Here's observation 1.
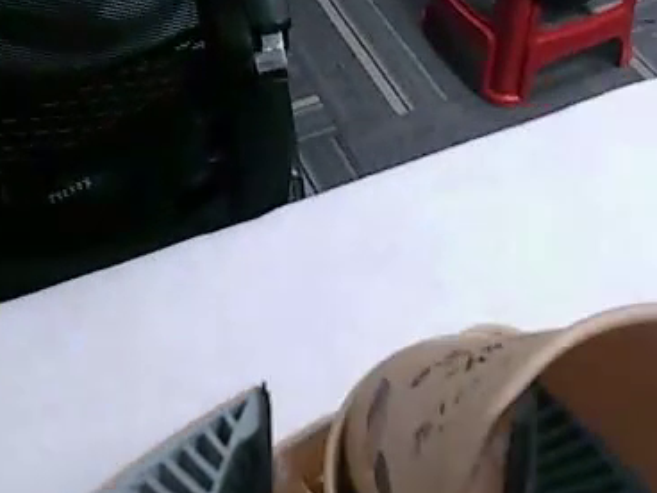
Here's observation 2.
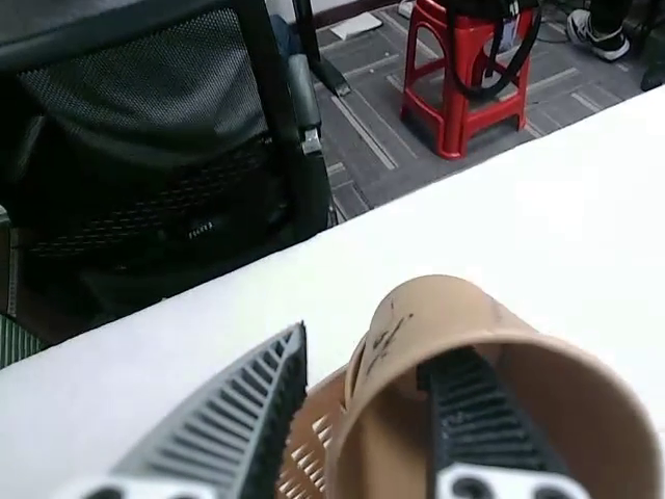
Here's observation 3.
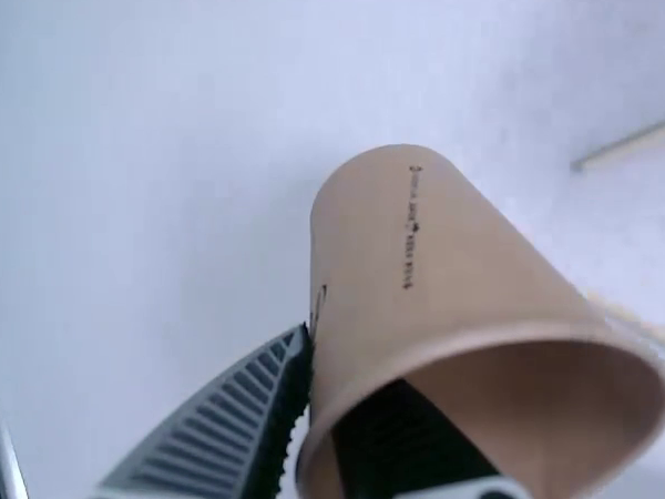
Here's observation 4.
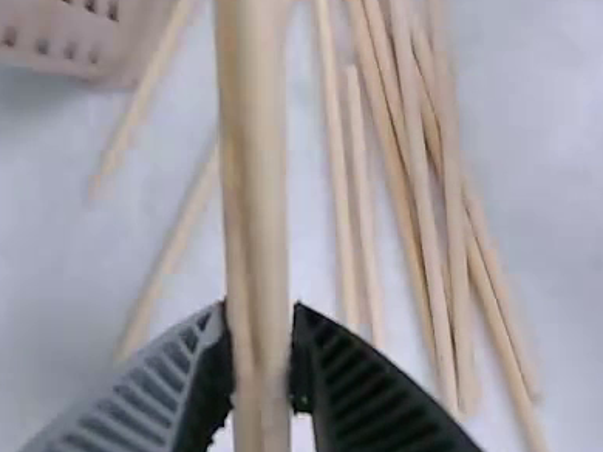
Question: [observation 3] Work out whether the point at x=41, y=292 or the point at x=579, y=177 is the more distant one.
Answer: The point at x=41, y=292.

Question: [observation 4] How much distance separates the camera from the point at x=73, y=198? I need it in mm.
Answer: 249 millimeters.

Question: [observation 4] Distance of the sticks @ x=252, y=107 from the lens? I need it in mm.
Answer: 117 millimeters.

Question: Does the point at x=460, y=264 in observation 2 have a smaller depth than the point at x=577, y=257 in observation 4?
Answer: No.

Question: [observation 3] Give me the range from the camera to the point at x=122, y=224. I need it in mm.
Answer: 306 millimeters.

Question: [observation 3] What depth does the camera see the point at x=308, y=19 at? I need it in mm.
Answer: 243 millimeters.

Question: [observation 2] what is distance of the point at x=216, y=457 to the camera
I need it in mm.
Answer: 82 millimeters.

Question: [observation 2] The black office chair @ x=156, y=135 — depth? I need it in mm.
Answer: 604 millimeters.

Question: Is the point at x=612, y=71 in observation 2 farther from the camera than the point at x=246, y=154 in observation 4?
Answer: Yes.

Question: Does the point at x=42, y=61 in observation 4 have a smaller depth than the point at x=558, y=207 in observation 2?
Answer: Yes.

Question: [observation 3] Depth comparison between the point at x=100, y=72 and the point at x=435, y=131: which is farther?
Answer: The point at x=100, y=72.

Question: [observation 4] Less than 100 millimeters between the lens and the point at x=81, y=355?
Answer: No.

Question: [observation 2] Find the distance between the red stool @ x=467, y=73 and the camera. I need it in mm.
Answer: 1241 millimeters.

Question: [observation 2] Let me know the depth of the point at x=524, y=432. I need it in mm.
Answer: 85 millimeters.

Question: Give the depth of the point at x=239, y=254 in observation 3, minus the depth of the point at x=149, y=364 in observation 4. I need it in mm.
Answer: 161 millimeters.

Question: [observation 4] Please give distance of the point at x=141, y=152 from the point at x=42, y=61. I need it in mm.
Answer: 61 millimeters.

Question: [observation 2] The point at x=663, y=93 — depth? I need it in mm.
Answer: 499 millimeters.

